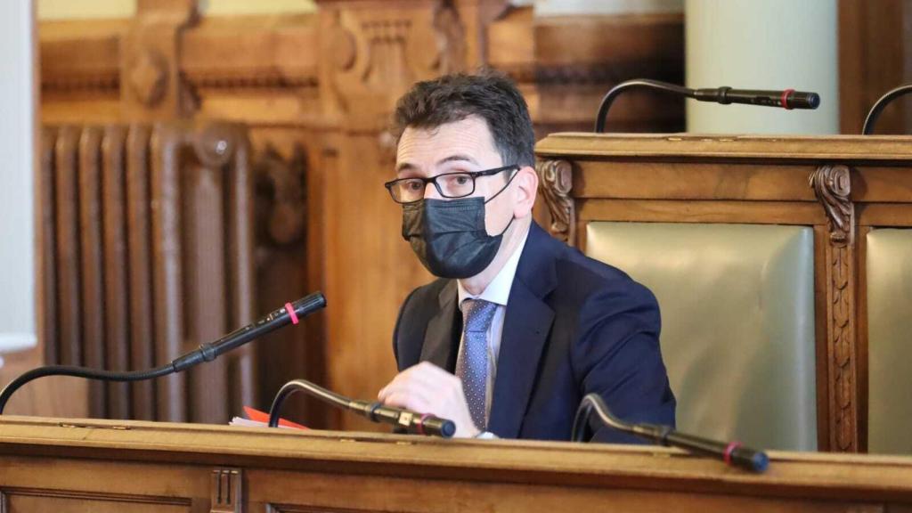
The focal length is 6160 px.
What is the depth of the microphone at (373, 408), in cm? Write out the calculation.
Opposite edges: (268, 412), (455, 425)
Actual size across the line of sight ≈ 21.2 cm
Size in pixels = sqrt((455 - 268)^2 + (425 - 412)^2) = 187 px
Depth = focal length * actual size / size in pixels = 6160 * 21.2 / 187 = 698.4 cm
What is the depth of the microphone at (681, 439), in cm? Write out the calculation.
Opposite edges: (574, 421), (767, 454)
Actual size across the line of sight ≈ 21.8 cm
Size in pixels = sqrt((767 - 574)^2 + (454 - 421)^2) = 196 px
Depth = focal length * actual size / size in pixels = 6160 * 21.8 / 196 = 685.1 cm
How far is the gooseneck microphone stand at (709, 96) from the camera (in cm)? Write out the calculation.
Opposite edges: (595, 118), (818, 94)
Actual size across the line of sight ≈ 27.4 cm
Size in pixels = sqrt((818 - 595)^2 + (118 - 94)^2) = 224 px
Depth = focal length * actual size / size in pixels = 6160 * 27.4 / 224 = 753.5 cm
